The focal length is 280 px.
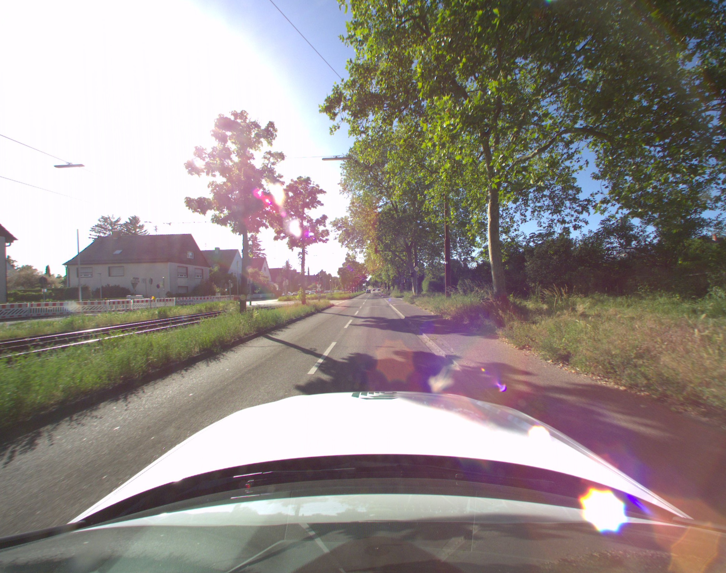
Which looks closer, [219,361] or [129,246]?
[219,361]

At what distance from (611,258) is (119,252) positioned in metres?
58.9

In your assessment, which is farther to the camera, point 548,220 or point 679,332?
point 548,220

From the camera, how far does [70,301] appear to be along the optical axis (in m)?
23.2

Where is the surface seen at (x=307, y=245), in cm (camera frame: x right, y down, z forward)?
(-435, -319, 2202)

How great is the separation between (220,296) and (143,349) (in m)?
39.5

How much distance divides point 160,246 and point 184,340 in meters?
47.7

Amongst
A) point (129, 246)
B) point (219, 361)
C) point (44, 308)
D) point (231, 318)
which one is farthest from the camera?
point (129, 246)

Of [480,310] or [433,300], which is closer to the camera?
[480,310]

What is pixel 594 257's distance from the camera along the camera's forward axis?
46.7 ft

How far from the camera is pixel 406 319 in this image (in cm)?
1341

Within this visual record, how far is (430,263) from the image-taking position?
42.5 meters

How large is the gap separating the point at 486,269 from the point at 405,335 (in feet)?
60.0

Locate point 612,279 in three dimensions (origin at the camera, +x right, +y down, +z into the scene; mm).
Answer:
(11970, -324, 12959)

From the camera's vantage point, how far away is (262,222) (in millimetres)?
13042

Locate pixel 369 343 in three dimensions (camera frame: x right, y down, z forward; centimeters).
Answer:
(18, 156, 770)

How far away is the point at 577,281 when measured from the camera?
13.7 meters

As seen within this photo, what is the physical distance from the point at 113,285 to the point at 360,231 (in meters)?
39.7

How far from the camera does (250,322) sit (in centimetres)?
1030

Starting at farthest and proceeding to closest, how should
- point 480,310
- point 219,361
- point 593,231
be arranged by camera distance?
point 593,231
point 480,310
point 219,361

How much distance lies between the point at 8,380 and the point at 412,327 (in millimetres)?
9784

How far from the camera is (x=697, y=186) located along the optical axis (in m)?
7.24

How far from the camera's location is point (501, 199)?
480cm
